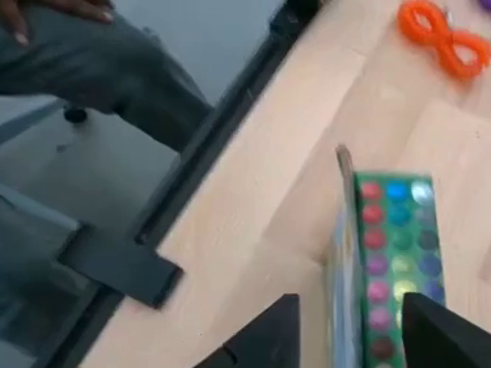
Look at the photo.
Measure how far the green crayon box near 392,301 is from the gripper's fingertips. (Unit: centimeters)
2.1 cm
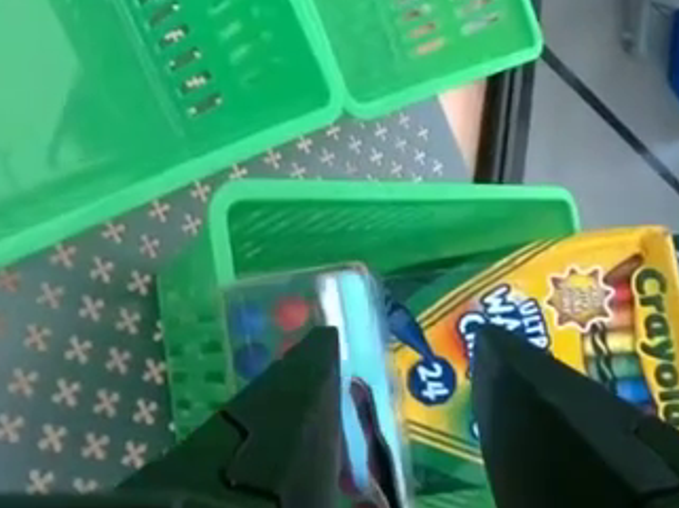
Measure how far the green-teal box near 290,312 is from the gripper's fingertips. (Unit: centimeters)
3.5 cm
